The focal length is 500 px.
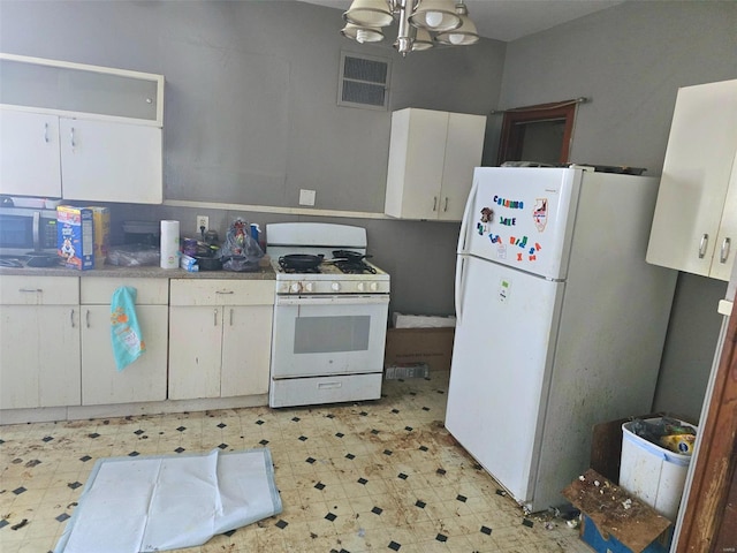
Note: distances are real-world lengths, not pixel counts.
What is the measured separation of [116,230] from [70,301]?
2.20ft

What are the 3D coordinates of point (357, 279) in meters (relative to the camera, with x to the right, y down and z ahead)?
(-0.07, 0.02, 3.17)

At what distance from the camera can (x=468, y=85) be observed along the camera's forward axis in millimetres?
3879

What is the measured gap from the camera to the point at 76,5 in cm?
295

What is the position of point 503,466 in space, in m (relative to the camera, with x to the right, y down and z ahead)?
(0.69, 0.96, 2.52)

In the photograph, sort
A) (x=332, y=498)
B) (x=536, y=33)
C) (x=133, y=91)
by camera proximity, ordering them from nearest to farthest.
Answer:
(x=332, y=498)
(x=133, y=91)
(x=536, y=33)

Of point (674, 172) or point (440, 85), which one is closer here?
point (674, 172)

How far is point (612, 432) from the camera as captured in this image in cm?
239

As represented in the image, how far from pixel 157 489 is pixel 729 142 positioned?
112 inches

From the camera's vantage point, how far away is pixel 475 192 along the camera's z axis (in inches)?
109

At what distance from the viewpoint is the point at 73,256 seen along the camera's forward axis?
2.71 metres

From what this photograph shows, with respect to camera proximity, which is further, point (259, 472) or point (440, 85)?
point (440, 85)

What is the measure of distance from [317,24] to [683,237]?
2.66 m

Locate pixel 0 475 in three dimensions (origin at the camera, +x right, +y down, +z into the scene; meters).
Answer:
(-1.74, 0.94, 2.35)

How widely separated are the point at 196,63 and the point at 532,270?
2489 mm

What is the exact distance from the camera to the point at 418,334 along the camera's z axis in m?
3.91

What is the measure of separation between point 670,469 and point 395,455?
4.48 feet

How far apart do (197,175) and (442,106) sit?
1.91 meters

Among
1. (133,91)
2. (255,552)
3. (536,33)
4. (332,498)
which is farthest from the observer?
(536,33)

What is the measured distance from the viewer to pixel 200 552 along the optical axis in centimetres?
200

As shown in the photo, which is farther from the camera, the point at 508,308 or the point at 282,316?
the point at 282,316

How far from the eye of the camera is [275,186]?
354cm

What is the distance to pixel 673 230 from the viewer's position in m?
2.11
